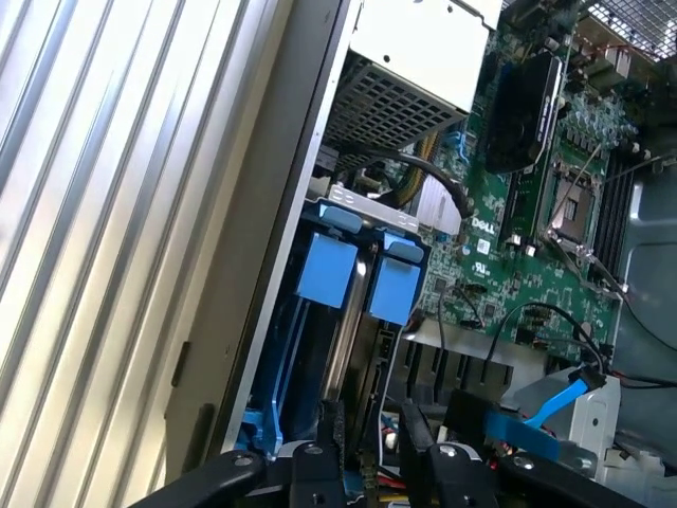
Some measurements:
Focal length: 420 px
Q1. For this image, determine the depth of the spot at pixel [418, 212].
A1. The camera is 13.2 in from the spot at pixel [418, 212].

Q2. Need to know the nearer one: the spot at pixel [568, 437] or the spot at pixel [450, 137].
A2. the spot at pixel [568, 437]

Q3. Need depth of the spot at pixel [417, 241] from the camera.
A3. Looks like 7.4 in.

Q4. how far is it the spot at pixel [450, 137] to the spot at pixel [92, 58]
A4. Looks like 10.7 in.

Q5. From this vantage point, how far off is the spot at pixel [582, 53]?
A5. The spot at pixel [582, 53] sits about 16.1 in away.

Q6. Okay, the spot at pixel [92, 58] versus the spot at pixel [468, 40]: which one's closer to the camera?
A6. The spot at pixel [468, 40], I think.

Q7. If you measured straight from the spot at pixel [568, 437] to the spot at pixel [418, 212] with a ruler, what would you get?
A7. Straight line: 7.9 in.

